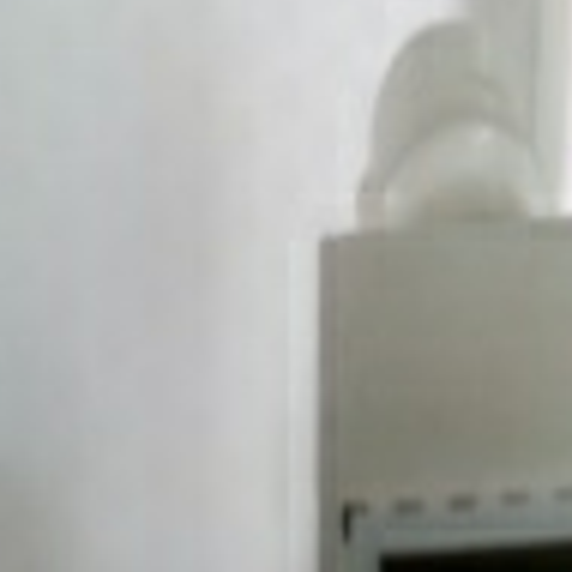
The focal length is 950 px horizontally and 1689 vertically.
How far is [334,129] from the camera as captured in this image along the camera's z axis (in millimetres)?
193

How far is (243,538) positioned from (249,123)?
0.05 metres

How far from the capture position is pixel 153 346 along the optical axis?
20.1cm

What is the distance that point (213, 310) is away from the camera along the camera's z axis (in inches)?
7.86

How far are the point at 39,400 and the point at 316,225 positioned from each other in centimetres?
5.9

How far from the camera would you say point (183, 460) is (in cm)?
20.5

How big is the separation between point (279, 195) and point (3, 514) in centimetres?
6.8

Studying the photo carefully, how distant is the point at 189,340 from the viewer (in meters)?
0.20

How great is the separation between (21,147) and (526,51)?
0.10m

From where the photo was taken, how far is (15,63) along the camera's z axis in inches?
7.57

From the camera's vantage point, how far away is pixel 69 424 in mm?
204

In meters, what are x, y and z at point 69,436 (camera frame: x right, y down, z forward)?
(-0.044, 0.017, 0.204)

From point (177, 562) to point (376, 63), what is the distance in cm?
7.4

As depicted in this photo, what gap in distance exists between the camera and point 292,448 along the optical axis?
0.20 meters

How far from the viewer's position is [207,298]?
199 millimetres

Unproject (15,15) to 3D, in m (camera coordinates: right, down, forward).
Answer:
(-0.050, -0.029, 0.191)

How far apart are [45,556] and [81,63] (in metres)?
0.06

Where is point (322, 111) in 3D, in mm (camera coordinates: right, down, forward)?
(7, -20, 193)
